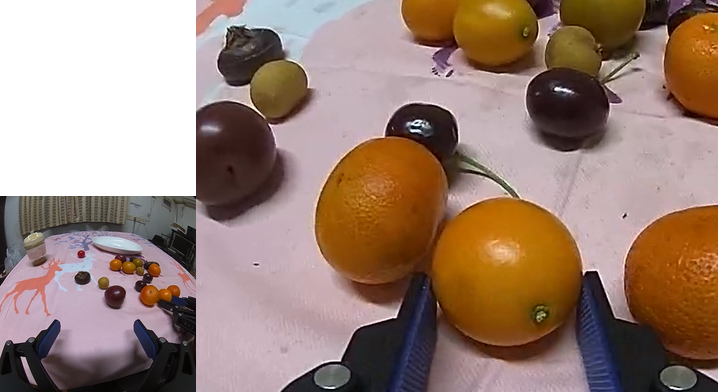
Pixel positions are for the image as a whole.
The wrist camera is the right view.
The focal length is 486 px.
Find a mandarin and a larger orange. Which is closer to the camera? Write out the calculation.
Mandarin: pixel (709, 282), depth ≈ 10.0 cm
Larger orange: pixel (379, 211), depth ≈ 12.1 cm
Comparison: 10.0 < 12.1
Closer to the camera: mandarin
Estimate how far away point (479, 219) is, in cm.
11.7
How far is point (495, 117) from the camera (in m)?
0.193
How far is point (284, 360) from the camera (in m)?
0.111
